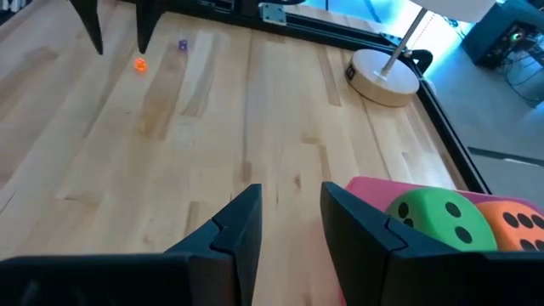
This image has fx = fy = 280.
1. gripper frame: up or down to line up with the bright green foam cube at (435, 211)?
Down.
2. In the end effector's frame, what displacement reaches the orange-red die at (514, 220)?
24.2 centimetres right, 11.1 centimetres down and 14.6 centimetres forward.
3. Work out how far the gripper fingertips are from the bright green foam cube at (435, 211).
22.3 centimetres.
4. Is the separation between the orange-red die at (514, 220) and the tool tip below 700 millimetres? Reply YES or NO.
YES.
